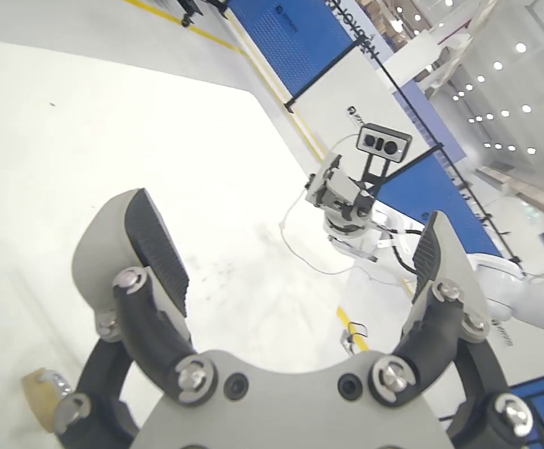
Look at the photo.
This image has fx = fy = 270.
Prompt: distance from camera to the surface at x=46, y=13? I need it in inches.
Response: 48.9

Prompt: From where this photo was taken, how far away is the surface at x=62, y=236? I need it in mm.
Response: 270

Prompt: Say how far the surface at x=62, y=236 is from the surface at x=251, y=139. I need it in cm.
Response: 45.0

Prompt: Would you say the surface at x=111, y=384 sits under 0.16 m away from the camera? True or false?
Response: True

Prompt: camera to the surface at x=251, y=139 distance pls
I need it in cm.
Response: 63.7

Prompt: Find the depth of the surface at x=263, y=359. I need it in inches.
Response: 15.0

